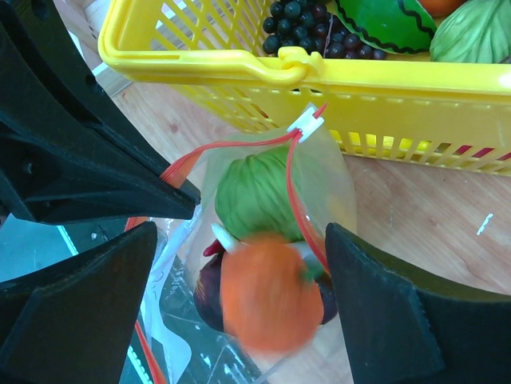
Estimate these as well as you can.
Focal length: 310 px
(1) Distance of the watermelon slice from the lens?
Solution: 0.344m
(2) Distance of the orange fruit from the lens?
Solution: 0.192m
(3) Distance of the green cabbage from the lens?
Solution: 0.234m
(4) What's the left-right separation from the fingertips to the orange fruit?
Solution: right by 0.015m
